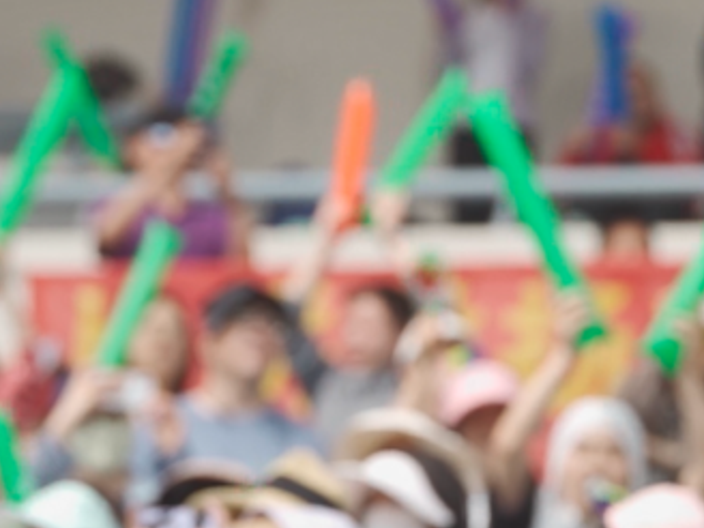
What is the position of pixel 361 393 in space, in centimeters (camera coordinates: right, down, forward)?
(2, 32, 1522)

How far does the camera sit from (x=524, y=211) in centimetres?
1419

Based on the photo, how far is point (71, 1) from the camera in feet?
94.6

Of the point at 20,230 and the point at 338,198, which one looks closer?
the point at 338,198

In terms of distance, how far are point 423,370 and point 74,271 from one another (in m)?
4.81

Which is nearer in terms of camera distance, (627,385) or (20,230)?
(627,385)

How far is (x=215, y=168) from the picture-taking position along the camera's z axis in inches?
684

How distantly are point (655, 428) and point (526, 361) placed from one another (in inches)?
179

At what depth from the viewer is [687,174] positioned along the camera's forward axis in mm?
20084

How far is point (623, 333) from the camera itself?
59.6ft

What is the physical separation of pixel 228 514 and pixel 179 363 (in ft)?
13.8

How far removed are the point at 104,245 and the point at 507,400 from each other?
9.78 feet

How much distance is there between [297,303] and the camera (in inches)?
639

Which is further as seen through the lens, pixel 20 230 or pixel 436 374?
pixel 20 230

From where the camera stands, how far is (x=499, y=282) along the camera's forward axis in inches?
741

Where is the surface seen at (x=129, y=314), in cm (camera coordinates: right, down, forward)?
(-54, 12, 1535)

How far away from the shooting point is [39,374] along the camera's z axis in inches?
638

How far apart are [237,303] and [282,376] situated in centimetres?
190

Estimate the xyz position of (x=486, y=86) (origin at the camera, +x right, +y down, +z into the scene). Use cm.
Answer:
(54, -71, 2520)

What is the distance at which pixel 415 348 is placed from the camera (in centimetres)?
1489

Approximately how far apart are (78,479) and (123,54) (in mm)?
15258
